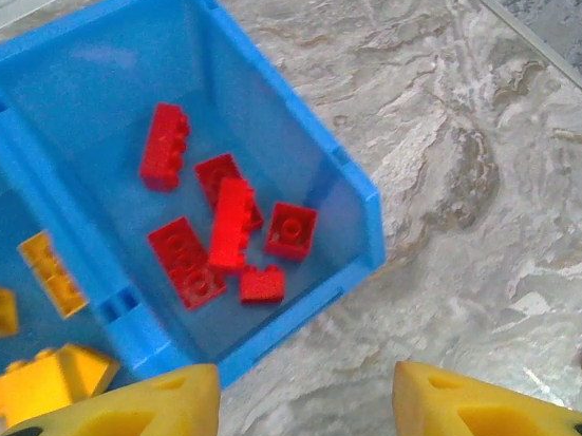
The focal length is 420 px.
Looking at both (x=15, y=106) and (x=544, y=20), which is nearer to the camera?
(x=15, y=106)

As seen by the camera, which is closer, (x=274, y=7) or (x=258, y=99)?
(x=258, y=99)

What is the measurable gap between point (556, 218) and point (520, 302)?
0.307ft

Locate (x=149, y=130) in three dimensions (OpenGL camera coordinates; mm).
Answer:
(-121, 75, -358)

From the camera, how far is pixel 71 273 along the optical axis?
0.21 meters

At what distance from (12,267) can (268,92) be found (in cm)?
23.1

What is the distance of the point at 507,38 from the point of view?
1.457ft

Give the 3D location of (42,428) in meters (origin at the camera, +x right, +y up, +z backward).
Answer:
(-0.039, -0.033, -0.064)

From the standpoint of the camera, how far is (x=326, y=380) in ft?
1.02

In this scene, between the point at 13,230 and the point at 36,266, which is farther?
the point at 13,230

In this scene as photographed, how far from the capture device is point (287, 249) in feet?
1.00

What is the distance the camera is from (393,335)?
32.8cm

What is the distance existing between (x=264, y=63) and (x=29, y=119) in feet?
0.50

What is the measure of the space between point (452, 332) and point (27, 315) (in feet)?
1.07

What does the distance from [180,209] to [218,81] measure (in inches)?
4.20

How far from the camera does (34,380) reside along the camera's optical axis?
0.23 meters

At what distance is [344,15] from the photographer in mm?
430

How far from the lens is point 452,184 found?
1.243ft

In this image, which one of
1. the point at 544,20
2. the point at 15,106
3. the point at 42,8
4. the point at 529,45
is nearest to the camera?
the point at 15,106

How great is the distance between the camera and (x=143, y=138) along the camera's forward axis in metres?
0.35

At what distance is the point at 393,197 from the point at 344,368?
6.00 inches

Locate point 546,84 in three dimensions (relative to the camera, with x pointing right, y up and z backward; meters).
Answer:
(0.268, 0.140, -0.430)

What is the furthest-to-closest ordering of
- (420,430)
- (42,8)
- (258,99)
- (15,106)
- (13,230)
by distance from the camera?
(42,8)
(13,230)
(258,99)
(15,106)
(420,430)
